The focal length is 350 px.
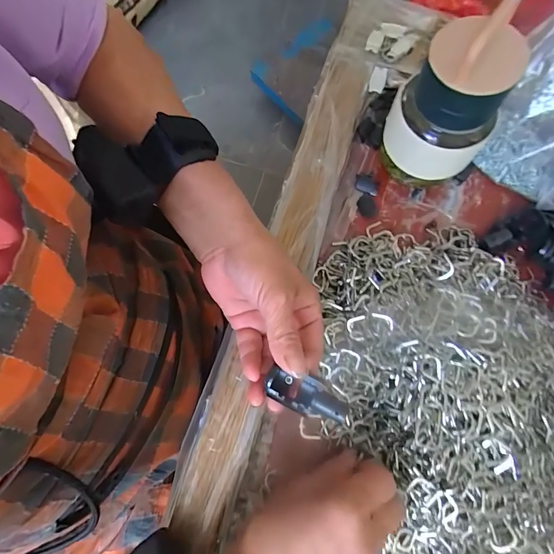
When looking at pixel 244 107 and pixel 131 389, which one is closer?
pixel 131 389

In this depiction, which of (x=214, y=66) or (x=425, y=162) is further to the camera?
(x=214, y=66)

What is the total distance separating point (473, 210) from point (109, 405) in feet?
1.16

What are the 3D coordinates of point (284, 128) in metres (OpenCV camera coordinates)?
(0.025, -0.506, 1.197)

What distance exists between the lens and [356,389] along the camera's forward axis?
261mm

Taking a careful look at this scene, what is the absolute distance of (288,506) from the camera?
207mm

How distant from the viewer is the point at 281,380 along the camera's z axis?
0.718 ft

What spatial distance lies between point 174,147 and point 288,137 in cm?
106.1

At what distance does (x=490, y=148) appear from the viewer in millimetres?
309

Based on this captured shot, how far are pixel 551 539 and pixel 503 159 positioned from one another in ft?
0.99

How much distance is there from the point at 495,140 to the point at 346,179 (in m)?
0.14

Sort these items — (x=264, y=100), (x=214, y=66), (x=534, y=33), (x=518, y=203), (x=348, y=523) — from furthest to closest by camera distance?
(x=214, y=66)
(x=264, y=100)
(x=518, y=203)
(x=534, y=33)
(x=348, y=523)

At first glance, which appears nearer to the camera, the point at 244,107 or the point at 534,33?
the point at 534,33

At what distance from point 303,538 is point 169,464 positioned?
0.20 meters

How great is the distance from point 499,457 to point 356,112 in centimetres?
30.1

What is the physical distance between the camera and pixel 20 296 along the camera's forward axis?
0.14 metres

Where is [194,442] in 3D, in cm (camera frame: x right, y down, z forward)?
(-6.2, 12.3, 25.5)

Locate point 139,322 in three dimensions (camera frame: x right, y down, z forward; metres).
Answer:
(-0.114, 0.038, 0.289)

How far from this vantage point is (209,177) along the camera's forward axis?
232 mm

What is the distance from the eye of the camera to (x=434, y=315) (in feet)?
0.79

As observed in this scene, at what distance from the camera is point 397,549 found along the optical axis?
0.779ft

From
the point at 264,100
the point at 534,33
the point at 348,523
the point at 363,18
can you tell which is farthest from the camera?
the point at 264,100

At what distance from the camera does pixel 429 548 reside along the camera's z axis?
235 mm
